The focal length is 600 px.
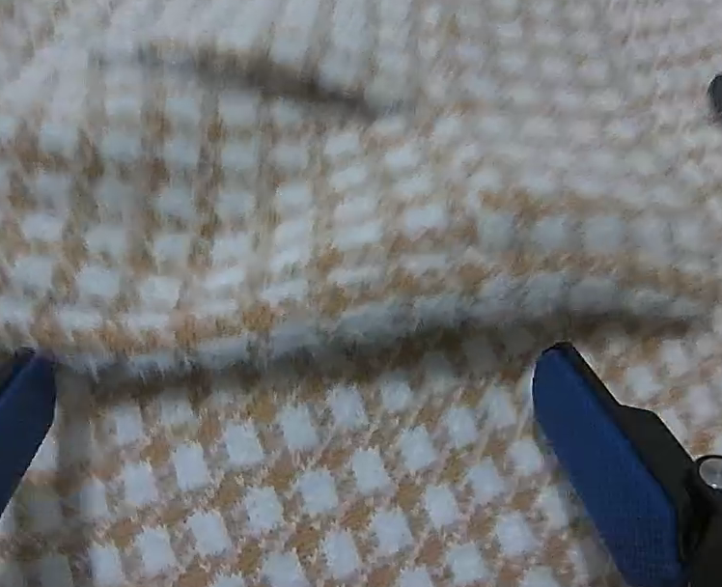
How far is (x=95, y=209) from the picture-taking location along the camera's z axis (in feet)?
0.371

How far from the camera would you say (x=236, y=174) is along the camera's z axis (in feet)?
0.407

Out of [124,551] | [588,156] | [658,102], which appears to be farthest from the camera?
[658,102]

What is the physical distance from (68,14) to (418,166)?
105 mm

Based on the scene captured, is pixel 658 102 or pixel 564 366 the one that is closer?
pixel 564 366

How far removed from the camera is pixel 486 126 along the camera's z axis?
0.130 m

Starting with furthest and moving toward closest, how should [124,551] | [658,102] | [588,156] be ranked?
[658,102] > [588,156] > [124,551]

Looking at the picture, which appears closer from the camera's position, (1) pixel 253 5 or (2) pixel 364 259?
(2) pixel 364 259

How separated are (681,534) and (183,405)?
3.71 inches

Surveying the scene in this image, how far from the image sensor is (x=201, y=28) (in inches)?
5.23

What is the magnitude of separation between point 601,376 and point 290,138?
90 millimetres

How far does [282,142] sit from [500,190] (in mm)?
49

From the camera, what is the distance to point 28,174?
0.108 m

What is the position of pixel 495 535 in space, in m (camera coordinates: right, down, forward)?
(0.028, 0.050, 0.113)

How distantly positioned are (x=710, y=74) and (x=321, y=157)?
0.494ft

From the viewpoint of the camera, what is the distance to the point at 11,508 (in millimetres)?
100

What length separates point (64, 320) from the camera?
0.350ft

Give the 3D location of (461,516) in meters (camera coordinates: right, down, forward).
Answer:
(0.021, 0.045, 0.114)

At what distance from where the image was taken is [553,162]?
0.122 m

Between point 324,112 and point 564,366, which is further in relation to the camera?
point 324,112

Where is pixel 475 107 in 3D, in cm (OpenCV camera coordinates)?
(2.7, -4.3, 13.3)

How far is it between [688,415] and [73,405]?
0.456ft

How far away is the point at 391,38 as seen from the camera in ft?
0.454
